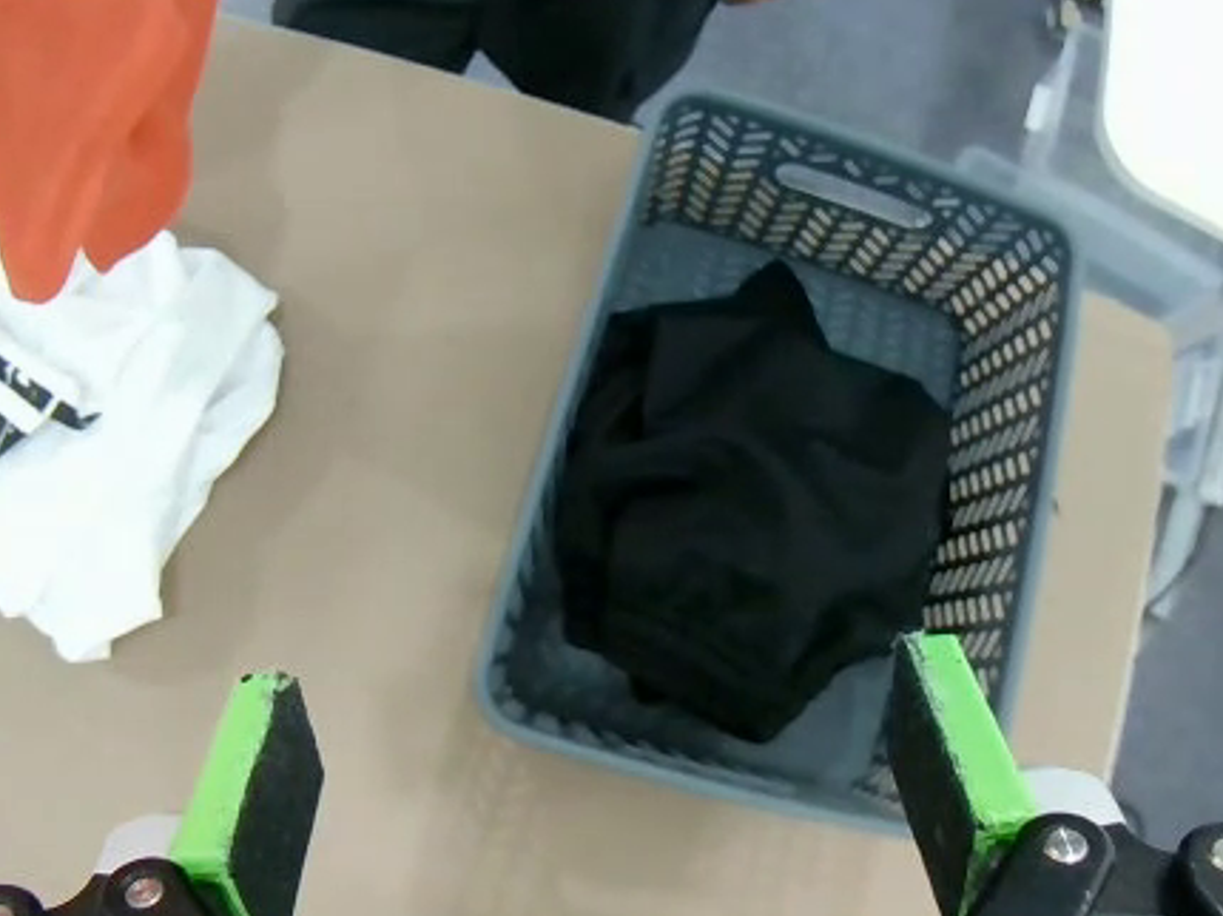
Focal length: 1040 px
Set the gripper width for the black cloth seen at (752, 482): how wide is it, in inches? 6.3 in
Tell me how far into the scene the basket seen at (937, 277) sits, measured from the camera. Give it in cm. 55.7 cm
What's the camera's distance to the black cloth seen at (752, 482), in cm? 40.4 cm
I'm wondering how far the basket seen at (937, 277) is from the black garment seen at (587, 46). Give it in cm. 42.0 cm
